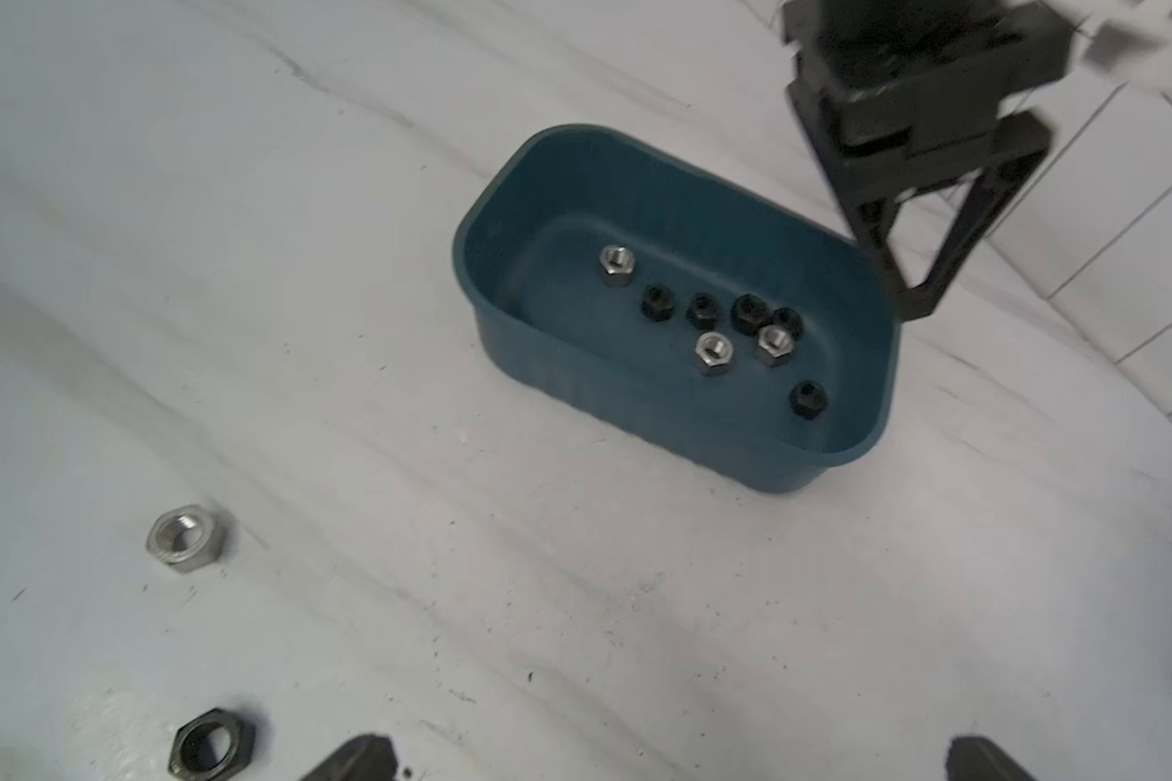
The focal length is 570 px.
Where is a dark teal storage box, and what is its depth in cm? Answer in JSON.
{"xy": [587, 189], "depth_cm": 39.3}
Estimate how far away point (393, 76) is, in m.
0.45
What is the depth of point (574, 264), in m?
0.40
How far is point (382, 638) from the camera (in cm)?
26.3
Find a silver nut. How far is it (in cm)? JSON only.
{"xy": [183, 540], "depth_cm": 26.2}
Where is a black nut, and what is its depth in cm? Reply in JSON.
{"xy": [212, 750], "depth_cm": 22.7}
